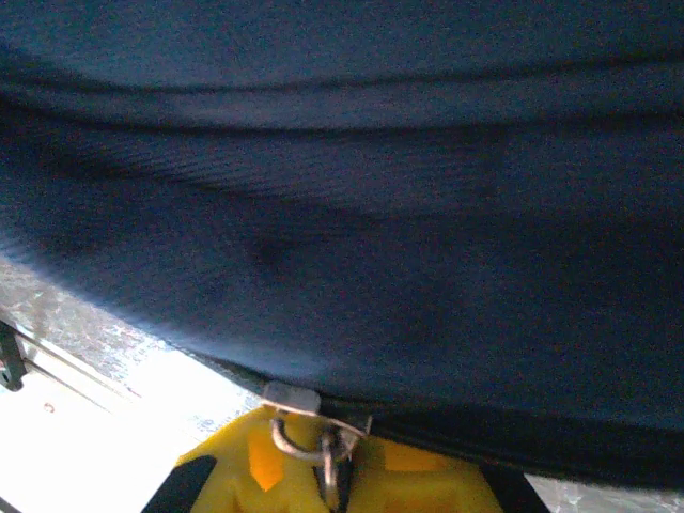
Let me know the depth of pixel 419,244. ~7.3 cm
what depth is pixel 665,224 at ~6.7 cm
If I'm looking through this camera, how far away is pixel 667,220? ~6.7 cm
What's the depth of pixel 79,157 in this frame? ~8.9 cm
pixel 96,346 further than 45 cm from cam nope
